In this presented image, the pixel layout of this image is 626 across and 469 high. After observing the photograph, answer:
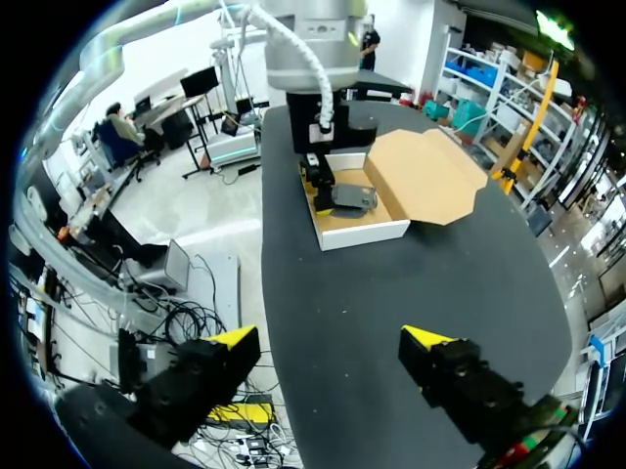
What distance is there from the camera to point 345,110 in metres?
0.19

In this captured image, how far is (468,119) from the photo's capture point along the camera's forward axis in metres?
1.74

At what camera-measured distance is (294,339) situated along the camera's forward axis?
244 mm

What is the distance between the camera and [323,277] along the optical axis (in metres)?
0.29

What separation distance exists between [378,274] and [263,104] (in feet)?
11.23

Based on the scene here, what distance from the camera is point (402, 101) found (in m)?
2.75

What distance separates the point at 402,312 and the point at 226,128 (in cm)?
195.2

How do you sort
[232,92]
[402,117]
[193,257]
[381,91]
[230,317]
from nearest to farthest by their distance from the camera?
[402,117], [230,317], [193,257], [381,91], [232,92]

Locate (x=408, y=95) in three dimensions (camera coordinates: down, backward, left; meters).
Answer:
(-2.744, -2.633, -1.430)

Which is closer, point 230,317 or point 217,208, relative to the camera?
point 230,317

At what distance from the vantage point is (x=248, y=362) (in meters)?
0.09

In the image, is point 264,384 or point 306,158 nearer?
point 306,158

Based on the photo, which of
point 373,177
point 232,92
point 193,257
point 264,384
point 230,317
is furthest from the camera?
point 232,92

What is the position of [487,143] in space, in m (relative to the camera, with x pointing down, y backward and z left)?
(-1.517, -1.920, -2.259)

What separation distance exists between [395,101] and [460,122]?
1.43 metres

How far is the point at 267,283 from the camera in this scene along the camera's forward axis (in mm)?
285

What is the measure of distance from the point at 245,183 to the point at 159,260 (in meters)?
0.99

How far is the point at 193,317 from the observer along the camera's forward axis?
82.5 cm

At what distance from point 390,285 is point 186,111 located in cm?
336.2

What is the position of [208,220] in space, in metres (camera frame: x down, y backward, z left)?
(-0.224, -1.322, 0.874)

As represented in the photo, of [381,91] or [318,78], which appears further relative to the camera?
[381,91]

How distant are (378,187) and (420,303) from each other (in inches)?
9.12

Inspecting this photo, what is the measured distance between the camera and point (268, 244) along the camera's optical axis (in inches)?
12.59
